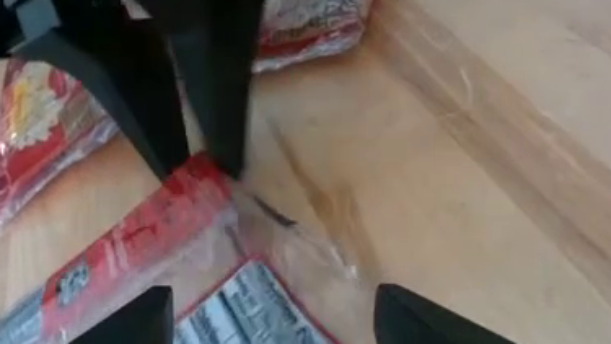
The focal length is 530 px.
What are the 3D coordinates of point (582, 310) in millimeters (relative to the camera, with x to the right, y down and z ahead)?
(62, 32, 127)

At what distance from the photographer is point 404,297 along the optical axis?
0.098m

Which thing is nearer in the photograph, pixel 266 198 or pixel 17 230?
pixel 266 198

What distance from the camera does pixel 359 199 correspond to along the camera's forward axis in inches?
6.79

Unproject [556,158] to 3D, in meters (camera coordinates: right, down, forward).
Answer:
(0.067, -0.003, 0.155)

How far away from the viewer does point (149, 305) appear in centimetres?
8.8

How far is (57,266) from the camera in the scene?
0.705 feet

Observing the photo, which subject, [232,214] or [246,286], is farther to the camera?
[232,214]

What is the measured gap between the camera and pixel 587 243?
137 millimetres

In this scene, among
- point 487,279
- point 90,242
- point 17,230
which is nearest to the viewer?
point 487,279

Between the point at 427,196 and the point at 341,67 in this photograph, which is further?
the point at 341,67

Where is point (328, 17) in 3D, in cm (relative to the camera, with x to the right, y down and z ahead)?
(0.8, -6.1, 21.9)

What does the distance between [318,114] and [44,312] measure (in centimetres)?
12.7

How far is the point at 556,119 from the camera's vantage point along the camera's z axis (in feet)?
0.533

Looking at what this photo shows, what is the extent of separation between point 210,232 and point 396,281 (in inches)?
2.67

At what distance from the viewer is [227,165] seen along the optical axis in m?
0.196

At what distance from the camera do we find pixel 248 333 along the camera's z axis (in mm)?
156

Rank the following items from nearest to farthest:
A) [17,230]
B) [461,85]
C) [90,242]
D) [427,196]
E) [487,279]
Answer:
[487,279], [427,196], [461,85], [90,242], [17,230]

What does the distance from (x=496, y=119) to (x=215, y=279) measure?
0.330ft

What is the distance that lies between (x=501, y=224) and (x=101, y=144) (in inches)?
6.93

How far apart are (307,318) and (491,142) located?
75 mm

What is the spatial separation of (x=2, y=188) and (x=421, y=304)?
0.244 m

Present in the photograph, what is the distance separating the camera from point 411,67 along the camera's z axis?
0.200 m
